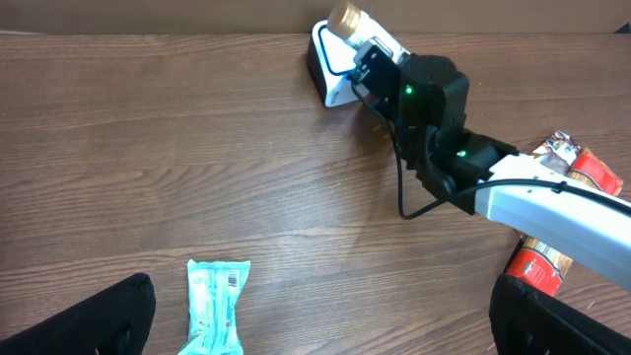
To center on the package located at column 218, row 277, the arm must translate left.
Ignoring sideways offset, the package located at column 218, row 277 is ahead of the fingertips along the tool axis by twenty-six centimetres.
